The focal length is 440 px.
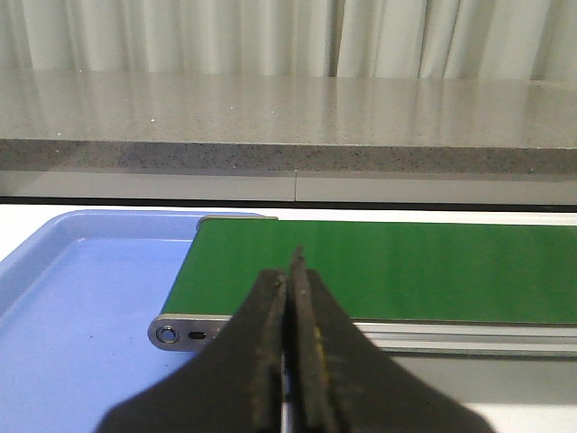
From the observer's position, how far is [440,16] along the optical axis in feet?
3.357

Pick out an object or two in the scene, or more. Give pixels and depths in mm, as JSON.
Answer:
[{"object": "green belt", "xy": [388, 271], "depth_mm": 361}, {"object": "blue tray", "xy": [80, 335], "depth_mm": 381}]

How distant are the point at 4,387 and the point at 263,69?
91.0cm

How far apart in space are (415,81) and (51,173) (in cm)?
79.6

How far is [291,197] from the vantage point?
636 millimetres

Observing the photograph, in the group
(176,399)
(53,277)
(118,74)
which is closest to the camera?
(176,399)

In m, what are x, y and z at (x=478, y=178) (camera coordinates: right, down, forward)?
(0.261, -0.025, 0.613)

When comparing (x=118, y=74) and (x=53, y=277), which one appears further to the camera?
(x=118, y=74)

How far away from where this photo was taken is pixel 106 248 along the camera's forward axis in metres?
0.514

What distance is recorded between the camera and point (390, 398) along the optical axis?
64 millimetres

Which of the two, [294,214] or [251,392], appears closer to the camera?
[251,392]

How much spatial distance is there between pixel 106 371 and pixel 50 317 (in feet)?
0.314

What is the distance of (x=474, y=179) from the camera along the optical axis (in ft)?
2.014

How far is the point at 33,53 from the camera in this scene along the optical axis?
41.88 inches

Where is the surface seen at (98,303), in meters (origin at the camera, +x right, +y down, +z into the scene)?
(-0.180, 0.101, 0.422)

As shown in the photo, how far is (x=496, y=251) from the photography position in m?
0.393

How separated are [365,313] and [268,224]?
15.4 centimetres

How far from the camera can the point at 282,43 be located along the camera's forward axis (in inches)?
42.33
